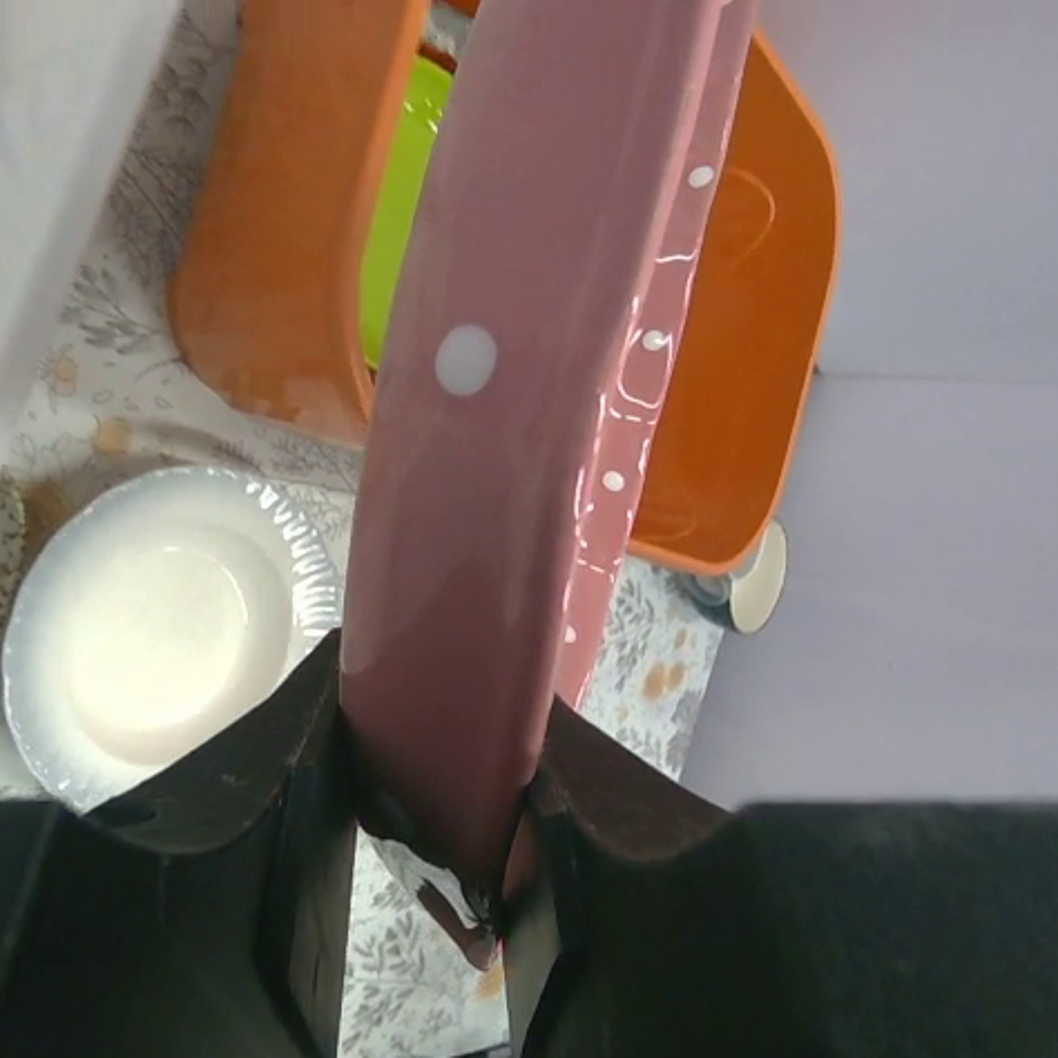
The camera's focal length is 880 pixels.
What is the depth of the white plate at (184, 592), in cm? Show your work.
Actual span ≈ 17.0 cm
Edges: (9, 719), (302, 514)
Apparent span = √((302 - 9)² + (719 - 514)²) = 358 px
Distance from the camera = focal length · actual span / apparent span = 880 · 17.0 / 358 = 41.8 cm
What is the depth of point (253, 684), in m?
0.480
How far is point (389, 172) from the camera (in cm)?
42.3
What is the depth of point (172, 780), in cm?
8.4
